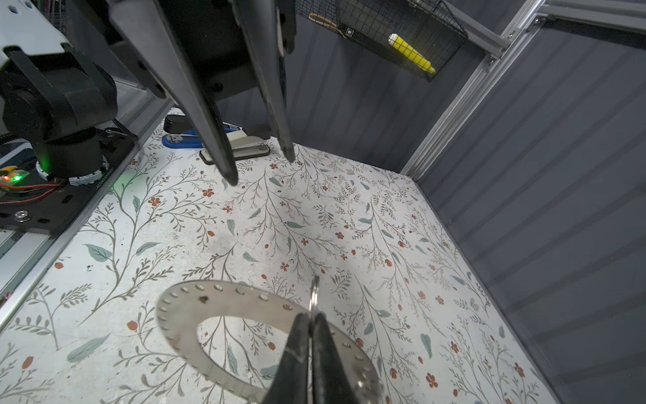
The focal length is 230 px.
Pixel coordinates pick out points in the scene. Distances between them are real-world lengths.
The point at <226, 214> is how far from the point at <450, 307>? No need to be exact.
Answer:
approximately 43cm
Distance, the point at <316, 21> to the point at <515, 251>? No need to be exact.
Answer:
approximately 62cm
Can you tell me whether the point at <247, 19> or the point at <316, 21> is closer to the camera?
Answer:
the point at <247, 19>
How far is it from the point at <219, 233> over to the point at <109, 337>? No need to be exact.
Answer:
approximately 16cm
How much farther from the viewer is the point at <450, 307> than the point at <109, 337>? No need to be exact.
Answer:
approximately 19cm
Let me know the depth of the point at <226, 214>. No need to be exact.
Answer:
approximately 37cm
